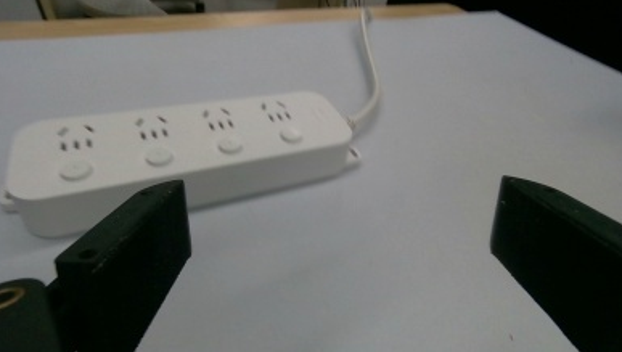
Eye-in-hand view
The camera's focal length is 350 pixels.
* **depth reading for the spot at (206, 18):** 46.0 cm
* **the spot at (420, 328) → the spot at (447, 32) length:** 46.8 cm
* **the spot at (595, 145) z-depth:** 35.4 cm
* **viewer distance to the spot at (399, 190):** 26.0 cm
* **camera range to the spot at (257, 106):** 25.2 cm
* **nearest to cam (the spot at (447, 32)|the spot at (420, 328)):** The spot at (420, 328)
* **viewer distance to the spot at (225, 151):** 21.2 cm
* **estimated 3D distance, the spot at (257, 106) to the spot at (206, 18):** 28.1 cm
